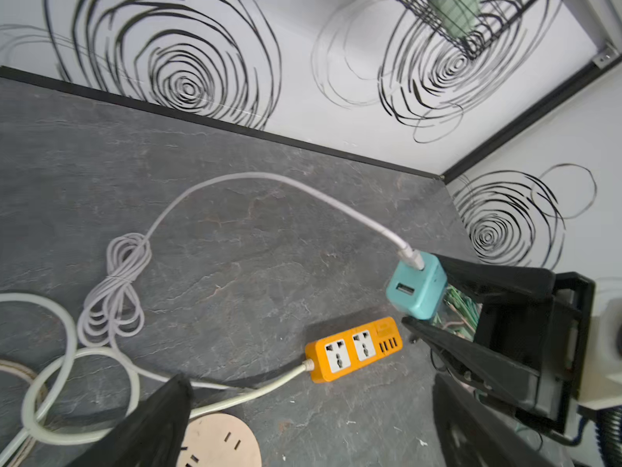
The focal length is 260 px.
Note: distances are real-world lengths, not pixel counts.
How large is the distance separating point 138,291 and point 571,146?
2.971ft

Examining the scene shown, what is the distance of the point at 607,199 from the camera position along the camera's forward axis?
1.838 feet

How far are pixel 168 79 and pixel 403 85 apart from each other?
43.4cm

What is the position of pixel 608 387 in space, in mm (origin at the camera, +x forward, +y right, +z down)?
(135, 156, 76)

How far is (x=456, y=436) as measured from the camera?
7.8cm

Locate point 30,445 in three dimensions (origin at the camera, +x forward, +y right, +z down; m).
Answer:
(0.210, -0.229, 0.162)

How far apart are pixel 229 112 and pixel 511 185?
0.741 meters

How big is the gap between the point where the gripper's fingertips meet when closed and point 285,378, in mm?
255

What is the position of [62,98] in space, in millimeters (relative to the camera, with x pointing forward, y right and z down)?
(349, -329, -167)

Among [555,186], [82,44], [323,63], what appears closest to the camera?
[82,44]

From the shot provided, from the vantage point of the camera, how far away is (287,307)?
1.236 feet

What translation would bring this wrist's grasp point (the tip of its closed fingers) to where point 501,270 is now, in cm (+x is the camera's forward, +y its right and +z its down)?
(8.9, 13.4, -2.8)

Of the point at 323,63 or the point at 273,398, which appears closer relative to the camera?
the point at 273,398

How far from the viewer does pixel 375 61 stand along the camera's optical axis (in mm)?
477

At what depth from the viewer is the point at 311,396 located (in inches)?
13.37

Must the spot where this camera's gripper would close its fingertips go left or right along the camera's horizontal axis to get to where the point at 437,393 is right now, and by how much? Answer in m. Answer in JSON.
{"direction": "right", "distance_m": 0.044}

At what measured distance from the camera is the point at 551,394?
0.154 meters

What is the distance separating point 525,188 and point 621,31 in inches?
12.27

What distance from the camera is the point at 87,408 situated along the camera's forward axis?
23.8 centimetres

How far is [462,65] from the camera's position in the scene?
0.520 metres

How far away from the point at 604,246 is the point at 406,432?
1.902ft

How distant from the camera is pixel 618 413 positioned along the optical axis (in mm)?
152

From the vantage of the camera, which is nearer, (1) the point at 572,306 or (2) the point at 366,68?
(1) the point at 572,306

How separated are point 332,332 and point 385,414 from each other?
13.4 centimetres

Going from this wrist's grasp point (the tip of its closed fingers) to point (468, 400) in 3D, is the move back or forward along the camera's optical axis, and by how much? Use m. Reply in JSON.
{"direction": "back", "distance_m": 0.017}

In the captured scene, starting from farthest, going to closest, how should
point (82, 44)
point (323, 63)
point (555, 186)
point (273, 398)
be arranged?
1. point (555, 186)
2. point (323, 63)
3. point (82, 44)
4. point (273, 398)
